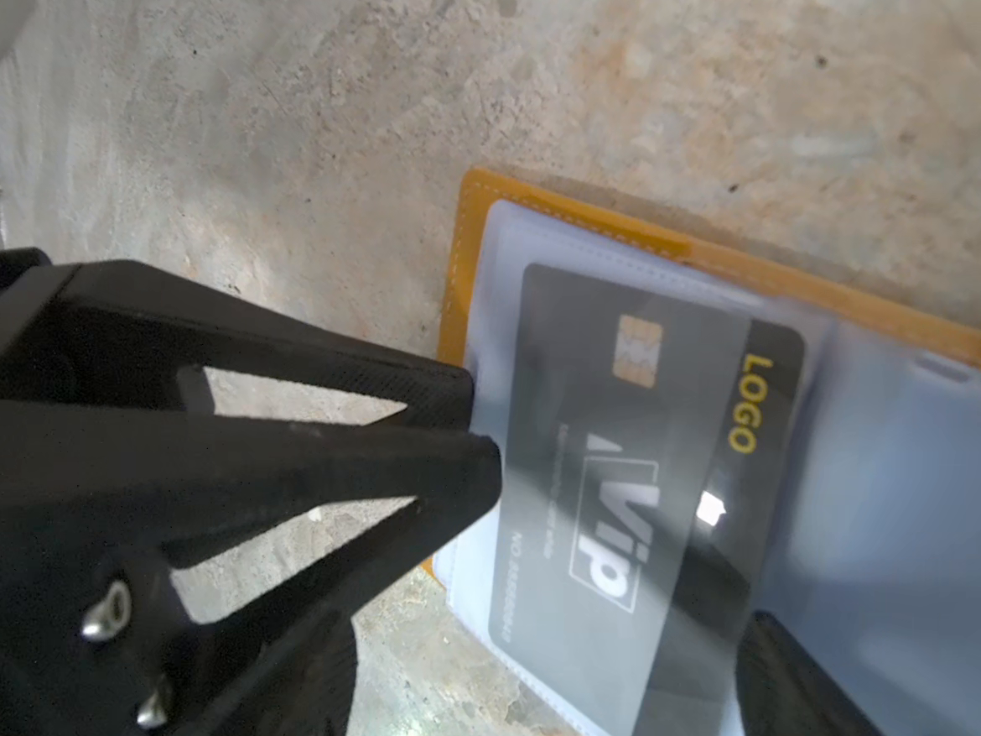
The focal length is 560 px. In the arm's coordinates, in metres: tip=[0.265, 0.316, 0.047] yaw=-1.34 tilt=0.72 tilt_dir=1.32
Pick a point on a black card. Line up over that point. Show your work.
Black card: pixel (656, 386)
Spot straight below the gripper: (627, 556)
Offset right in the image ≈ 0.004 m
Offset up in the image ≈ 0.035 m
Image right, in the arm's axes = (cos(yaw), sin(yaw)) = (cos(-1.34), sin(-1.34)) = (0.229, -0.973)
Image up, in the arm's axes = (-sin(yaw), cos(yaw)) = (0.973, 0.229)
Move = offset right × image right + offset up × image up = 0.004 × (0.229, -0.973) + 0.035 × (0.973, 0.229) = (0.035, 0.004) m
New position = tip + move = (0.265, 0.316) + (0.035, 0.004) = (0.300, 0.320) m
Distance to move = √(0.035² + 0.004²) = 0.035 m
Lined up already (within 0.02 m)? 0.035 ≥ 0.02, so no
